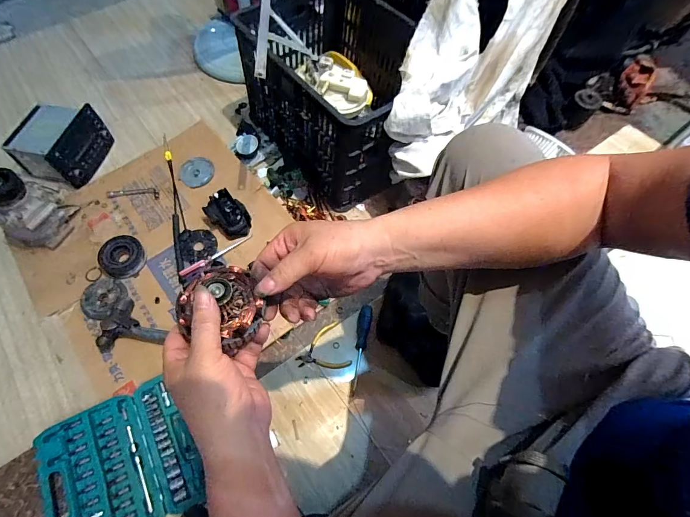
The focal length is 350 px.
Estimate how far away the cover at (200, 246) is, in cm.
87.2
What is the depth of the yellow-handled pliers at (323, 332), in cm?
76.3
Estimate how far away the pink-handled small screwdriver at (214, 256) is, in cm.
85.0
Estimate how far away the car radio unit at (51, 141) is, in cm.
99.9
